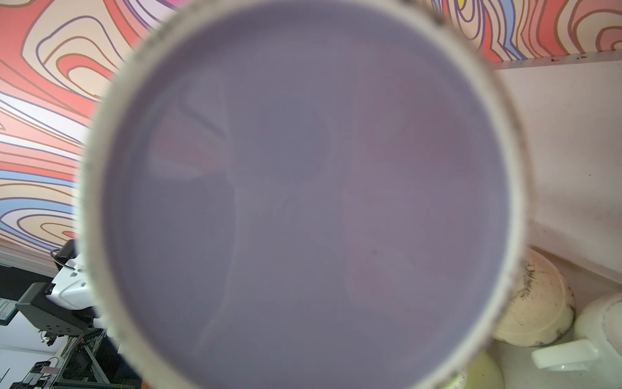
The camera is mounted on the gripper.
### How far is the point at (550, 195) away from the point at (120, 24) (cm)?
82.4 cm

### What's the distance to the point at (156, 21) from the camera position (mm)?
487 mm

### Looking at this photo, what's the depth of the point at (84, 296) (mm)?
287 mm

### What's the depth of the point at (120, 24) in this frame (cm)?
46.8 cm

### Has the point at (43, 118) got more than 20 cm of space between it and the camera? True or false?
True

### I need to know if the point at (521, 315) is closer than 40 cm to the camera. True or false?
True

